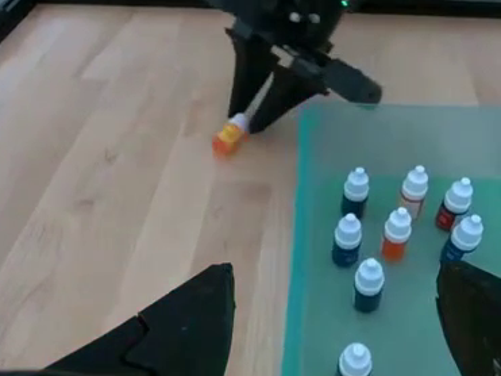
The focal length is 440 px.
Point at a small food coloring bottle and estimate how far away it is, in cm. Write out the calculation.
Pixel: (454, 208)
Edges: (443, 229), (468, 178)
Span in the image = √((468 − 443)² + (229 − 178)²) = 57 px
Physical span ≈ 4.3 cm
Depth = focal length × physical span / span in the image = 440 × 4.3 / 57 = 33.2 cm
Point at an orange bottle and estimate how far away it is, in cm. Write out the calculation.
Pixel: (228, 137)
Edges: (216, 153), (246, 119)
Span in the image = √((246 − 216)² + (153 − 119)²) = 45 px
Physical span ≈ 4.0 cm
Depth = focal length × physical span / span in the image = 440 × 4.0 / 45 = 39.1 cm
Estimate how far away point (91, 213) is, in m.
0.352
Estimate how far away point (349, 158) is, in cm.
36.2
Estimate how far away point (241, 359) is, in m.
0.276
